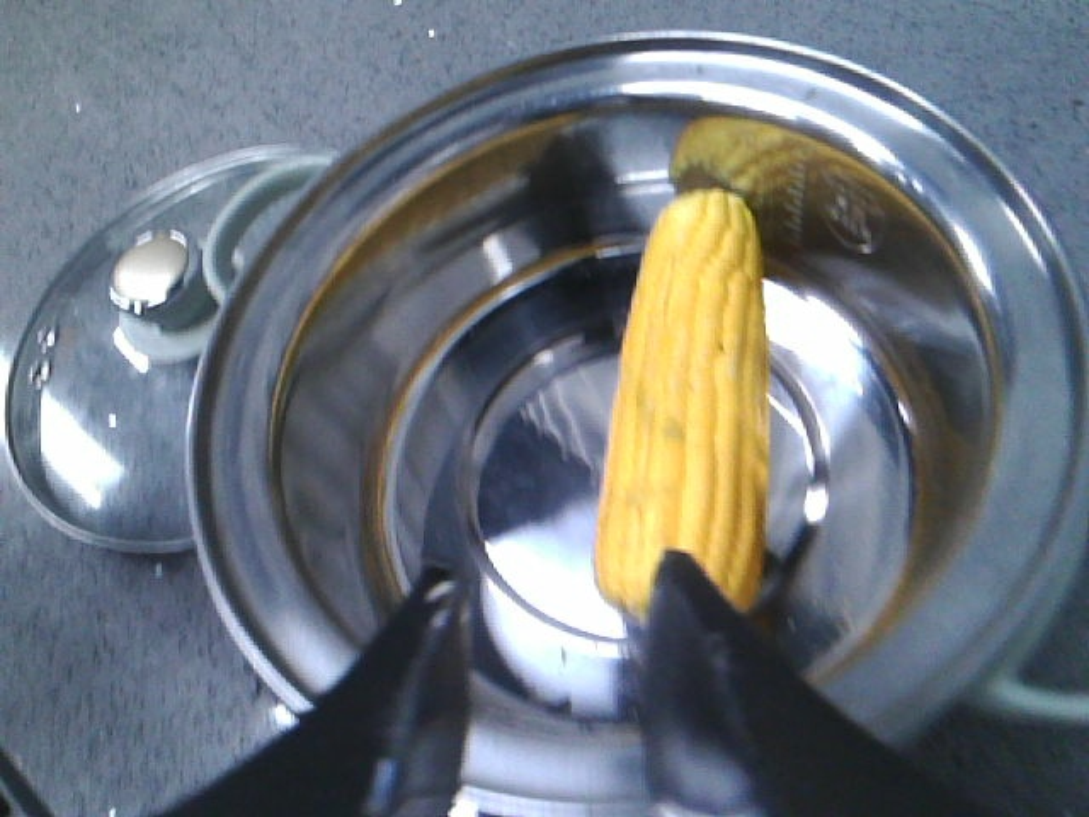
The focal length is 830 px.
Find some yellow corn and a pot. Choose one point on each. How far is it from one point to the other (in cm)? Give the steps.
Yellow corn: pixel (689, 400), depth ≈ 24.8 cm
Pot: pixel (240, 428), depth ≈ 23.3 cm
Gap across the image ≈ 12.8 cm
Depth gap = 24.8 − 23.3 = 1.5 cm
Distance = √(gap across the image² + depth gap²) = √(12.8² + 1.5²) = 12.9 cm
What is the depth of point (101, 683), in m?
0.35
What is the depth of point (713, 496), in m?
0.24
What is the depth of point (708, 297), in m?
0.26
